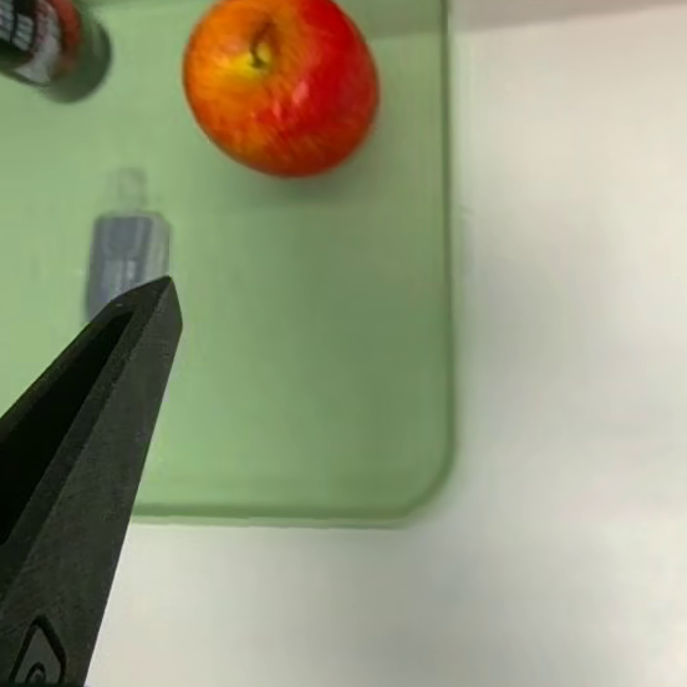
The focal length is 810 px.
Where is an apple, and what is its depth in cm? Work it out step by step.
Pixel: (278, 62)
Endpoints: (210, 8), (353, 150)
Apparent size = √((353 − 210)² + (150 − 8)²) = 202 px
Actual size ≈ 8.1 cm
Depth = focal length × actual size ÷ apparent size = 810 × 8.1 ÷ 202 = 32.5 cm
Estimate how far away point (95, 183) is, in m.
0.411
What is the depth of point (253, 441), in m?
0.372
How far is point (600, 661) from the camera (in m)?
0.327
